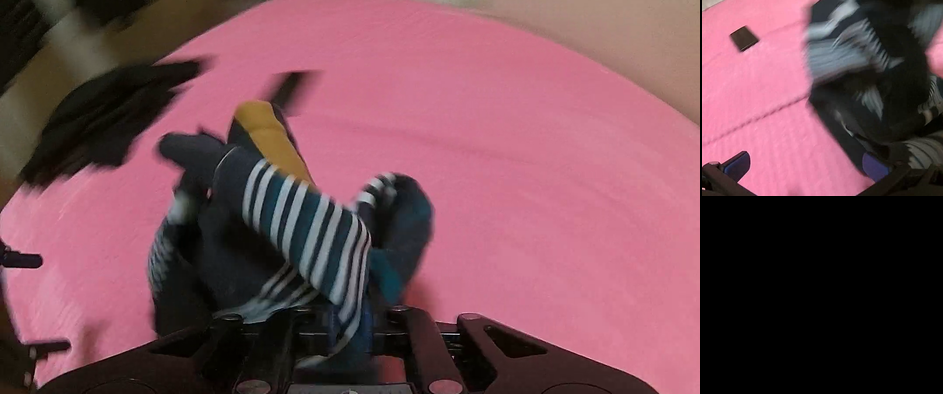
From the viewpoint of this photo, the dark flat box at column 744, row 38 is 533 millimetres away.
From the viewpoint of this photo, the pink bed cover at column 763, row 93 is 396 millimetres away.
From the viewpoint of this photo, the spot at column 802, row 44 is 483 millimetres away.
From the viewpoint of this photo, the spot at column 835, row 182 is 265 millimetres away.
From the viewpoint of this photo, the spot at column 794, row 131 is 332 millimetres away.
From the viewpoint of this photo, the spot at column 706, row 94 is 422 millimetres away.
